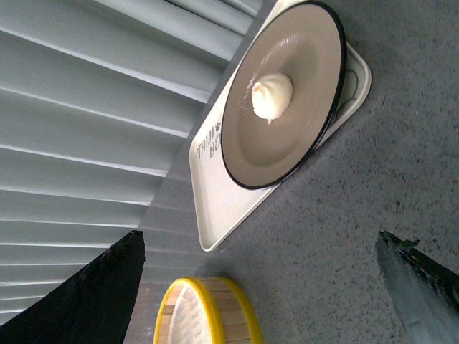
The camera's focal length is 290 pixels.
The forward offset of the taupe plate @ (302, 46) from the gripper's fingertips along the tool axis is twenty-eight centimetres.
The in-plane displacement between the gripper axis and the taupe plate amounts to seven centimetres to the right and four centimetres up.
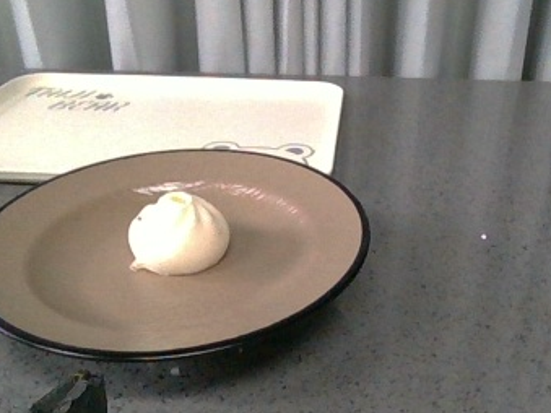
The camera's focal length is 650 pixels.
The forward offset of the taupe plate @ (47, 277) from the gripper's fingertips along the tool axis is twenty-three centimetres.
